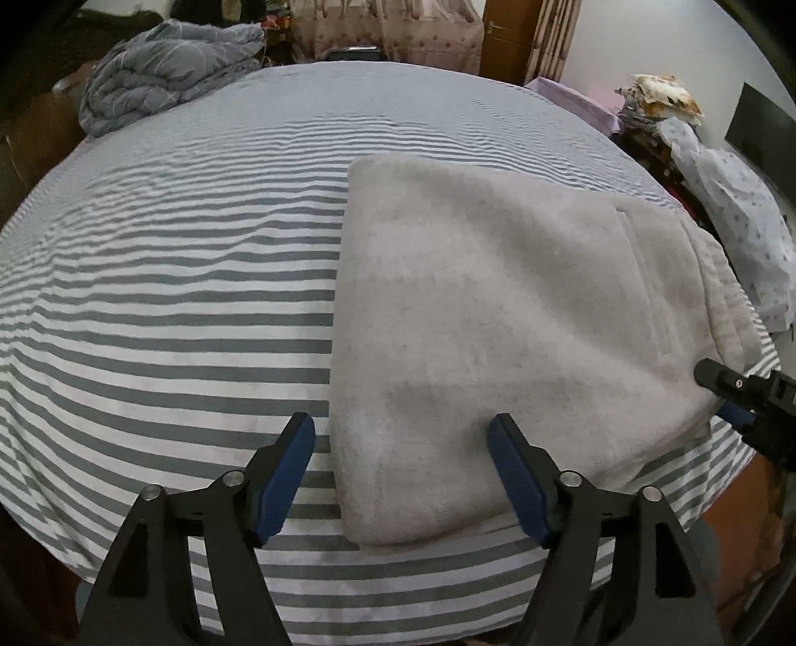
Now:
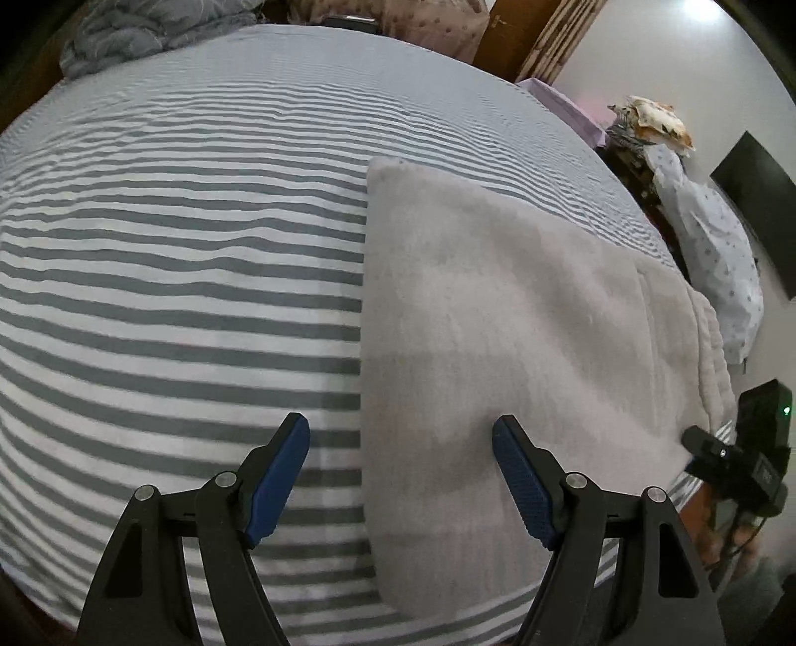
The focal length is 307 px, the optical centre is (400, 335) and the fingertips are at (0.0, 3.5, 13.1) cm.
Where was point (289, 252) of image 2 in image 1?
[286, 243]
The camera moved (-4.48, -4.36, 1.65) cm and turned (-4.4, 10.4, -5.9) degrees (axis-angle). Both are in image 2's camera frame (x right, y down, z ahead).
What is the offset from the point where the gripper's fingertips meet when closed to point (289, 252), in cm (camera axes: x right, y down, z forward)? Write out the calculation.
In image 1: (286, 243)
Lens distortion: small
Without the rotation = (286, 243) rotated by (4.4, -10.4, 5.9) degrees = (226, 191)
Parallax in x = 226 - 289 = -63 px
Pixels from centre = 226 - 400 = -174 px
Depth = (focal length · move right - pixels from centre · move ahead) / parallax = (307 · (-4.48) - (-174) · 1.65) / (-63) = (-1375.36 - (-287.1)) / (-63) = -1088.26 / (-63) = 17.3 cm
Right of the camera ≈ -6.7 cm
Down from the camera ≈ -5.0 cm
Offset = (right, down, depth) - fingertips = (-6.7, -5.0, 17.3) - (0.0, 3.5, 13.1) = (-6.7, -8.5, 4.2) cm
Between the fingers? no
